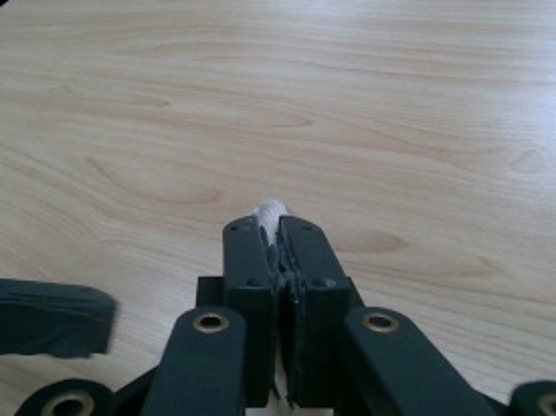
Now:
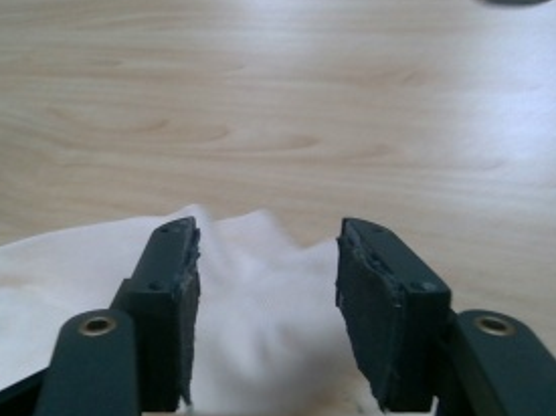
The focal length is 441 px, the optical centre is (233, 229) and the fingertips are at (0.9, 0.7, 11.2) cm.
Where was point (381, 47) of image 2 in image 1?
[479, 107]
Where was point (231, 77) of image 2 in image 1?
[297, 137]
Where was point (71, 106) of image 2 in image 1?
[114, 158]
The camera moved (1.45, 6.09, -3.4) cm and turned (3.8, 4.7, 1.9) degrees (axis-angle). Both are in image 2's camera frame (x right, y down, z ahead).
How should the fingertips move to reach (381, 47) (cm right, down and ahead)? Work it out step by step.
Same point in image 1: (479, 107)
Lens distortion: small
With the camera's turn undone = (479, 107) rotated by (-3.8, -4.7, -1.9) degrees = (427, 135)
Disparity in y = 135 - 47 = 88 px
Pixels from centre = 135 - 229 = -94 px
Depth = (focal length * move down - pixels from centre * move ahead) / disparity = (441 * 6.09 - (-94) * (-3.4)) / 88 = (2685.69 - 319.6) / 88 = 2366.09 / 88 = 26.9 cm
Right of the camera = (x - centre x) * depth / focal length = (381 - 233) * 26.9 / 441 = 9.0 cm
Down from the camera = (y - centre y) * depth / focal length = (47 - 229) * 26.9 / 441 = -11.1 cm
From the fingertips = (right, down, depth) - fingertips = (9.0, -11.1, 26.9) - (0.9, 0.7, 11.2) = (8.1, -11.8, 15.7) cm
If I closed now, would that point be between the fingertips? no
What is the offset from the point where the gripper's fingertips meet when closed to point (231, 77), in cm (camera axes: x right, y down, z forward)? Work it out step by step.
Same point in image 1: (297, 137)
Lens distortion: small
With the camera's turn undone = (297, 137) rotated by (-3.8, -4.7, -1.9) degrees = (257, 166)
Disparity in y = 166 - 77 = 89 px
Pixels from centre = 166 - 229 = -63 px
Depth = (focal length * move down - pixels from centre * move ahead) / disparity = (441 * 6.09 - (-63) * (-3.4)) / 89 = (2685.69 - 214.2) / 89 = 2471.49 / 89 = 27.8 cm
Right of the camera = (x - centre x) * depth / focal length = (231 - 233) * 27.8 / 441 = -0.1 cm
Down from the camera = (y - centre y) * depth / focal length = (77 - 229) * 27.8 / 441 = -9.6 cm
From the fingertips = (right, down, depth) - fingertips = (-0.1, -9.6, 27.8) - (0.9, 0.7, 11.2) = (-1.0, -10.3, 16.6) cm
If I closed now, would that point be between the fingertips? no
